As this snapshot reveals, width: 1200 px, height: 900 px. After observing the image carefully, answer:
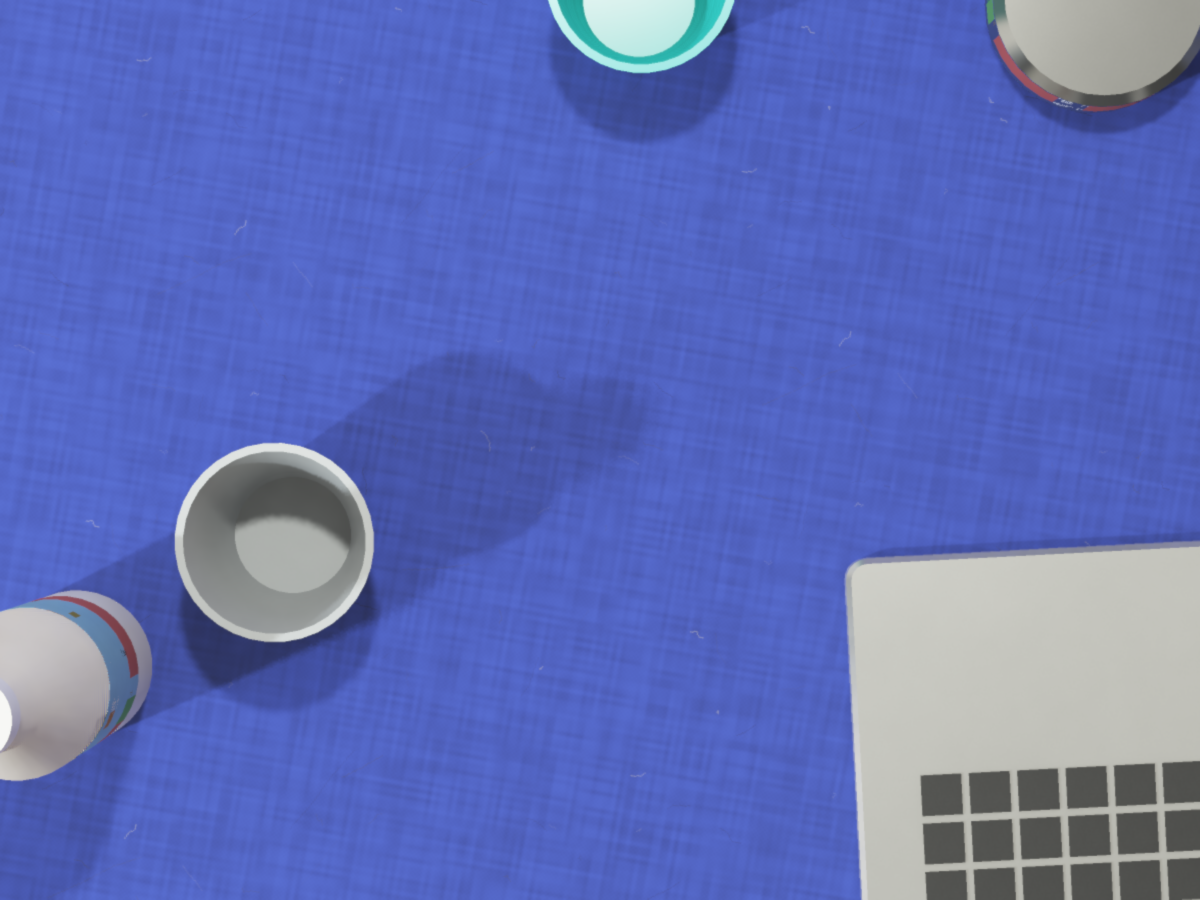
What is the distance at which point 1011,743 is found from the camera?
1.307 m

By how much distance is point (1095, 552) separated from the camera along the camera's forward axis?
51.43 inches

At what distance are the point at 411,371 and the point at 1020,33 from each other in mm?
272

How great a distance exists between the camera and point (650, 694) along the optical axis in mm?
1319

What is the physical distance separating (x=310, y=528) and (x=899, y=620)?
0.769ft

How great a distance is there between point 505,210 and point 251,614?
19.1 cm

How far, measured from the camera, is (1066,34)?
128.1cm

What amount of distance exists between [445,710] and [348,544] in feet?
0.250

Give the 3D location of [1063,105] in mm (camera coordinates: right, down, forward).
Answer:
(181, -135, 1302)

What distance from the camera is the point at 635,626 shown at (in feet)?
4.326

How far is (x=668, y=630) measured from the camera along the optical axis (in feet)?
4.326

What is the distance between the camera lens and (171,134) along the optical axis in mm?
1316

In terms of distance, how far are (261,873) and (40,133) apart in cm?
30.5

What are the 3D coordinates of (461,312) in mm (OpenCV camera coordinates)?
(-55, -54, 1317)

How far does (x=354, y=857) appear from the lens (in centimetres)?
132.0

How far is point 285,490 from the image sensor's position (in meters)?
1.314

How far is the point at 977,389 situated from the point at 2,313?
1.268 feet

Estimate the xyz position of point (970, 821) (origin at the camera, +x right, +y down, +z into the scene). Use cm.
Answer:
(14.5, 14.6, 130.7)
